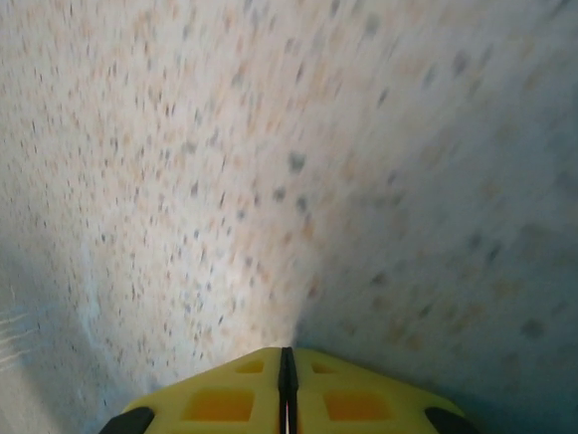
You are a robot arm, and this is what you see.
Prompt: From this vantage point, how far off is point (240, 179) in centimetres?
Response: 9.6

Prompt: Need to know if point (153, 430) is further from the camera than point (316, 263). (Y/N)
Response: N

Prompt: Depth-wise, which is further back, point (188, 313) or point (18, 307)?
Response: point (18, 307)

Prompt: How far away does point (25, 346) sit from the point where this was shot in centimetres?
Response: 29.6

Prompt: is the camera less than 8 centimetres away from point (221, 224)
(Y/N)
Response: N

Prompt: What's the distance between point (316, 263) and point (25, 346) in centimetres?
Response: 31.3

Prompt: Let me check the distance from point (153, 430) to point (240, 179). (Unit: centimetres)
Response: 5.7

